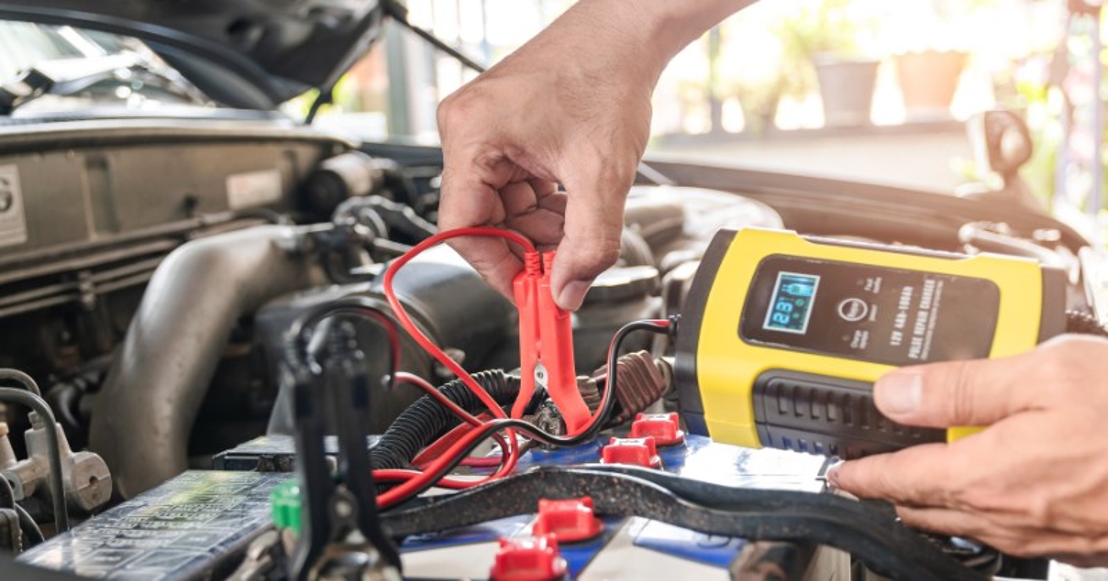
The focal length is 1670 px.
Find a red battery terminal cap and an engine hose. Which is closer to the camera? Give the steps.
Red battery terminal cap: pixel (568, 520), depth ≈ 61.2 cm
Engine hose: pixel (439, 418), depth ≈ 74.4 cm
Compare the depths: 61.2 < 74.4
Answer: red battery terminal cap
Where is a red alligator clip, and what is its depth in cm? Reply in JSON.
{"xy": [546, 343], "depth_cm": 73.7}
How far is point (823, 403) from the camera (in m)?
0.648
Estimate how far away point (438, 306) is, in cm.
89.8
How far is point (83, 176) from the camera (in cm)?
94.2
